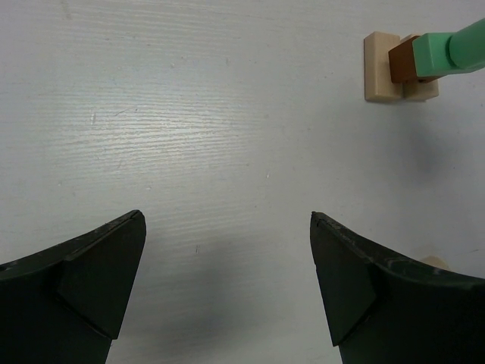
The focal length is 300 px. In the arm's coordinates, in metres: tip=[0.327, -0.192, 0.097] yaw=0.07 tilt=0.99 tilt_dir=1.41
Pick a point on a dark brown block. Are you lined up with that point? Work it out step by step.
Dark brown block: pixel (403, 62)
Where the gripper would land, going straight down: (194, 213)
Error right in the image: about 0.171 m
Error up in the image: about 0.129 m
Image right, in the arm's axes = (cos(yaw), sin(yaw)) = (cos(0.07), sin(0.07)) = (0.998, 0.070)
Image up, in the arm's axes = (-sin(yaw), cos(yaw)) = (-0.070, 0.998)
Move = error right * image right + error up * image up = 0.171 * (0.998, 0.070) + 0.129 * (-0.070, 0.998) = (0.162, 0.141) m
Goal = tip + move = (0.327, -0.192) + (0.162, 0.141) = (0.489, -0.051) m
Distance to move = sqrt(0.162^2 + 0.141^2) = 0.215 m
Lined up (within 0.02 m)? 0.215 >= 0.02, so no
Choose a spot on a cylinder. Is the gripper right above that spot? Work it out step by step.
Cylinder: pixel (469, 47)
Where the gripper would land, going straight down: (194, 213)
Error right in the image: about 0.181 m
Error up in the image: about 0.121 m
Image right, in the arm's axes = (cos(yaw), sin(yaw)) = (cos(0.07), sin(0.07)) = (0.998, 0.070)
Image up, in the arm's axes = (-sin(yaw), cos(yaw)) = (-0.070, 0.998)
Move = error right * image right + error up * image up = 0.181 * (0.998, 0.070) + 0.121 * (-0.070, 0.998) = (0.172, 0.133) m
Goal = tip + move = (0.327, -0.192) + (0.172, 0.133) = (0.499, -0.059) m
Distance to move = sqrt(0.172^2 + 0.133^2) = 0.217 m
Lined up (within 0.02 m)? 0.217 >= 0.02, so no
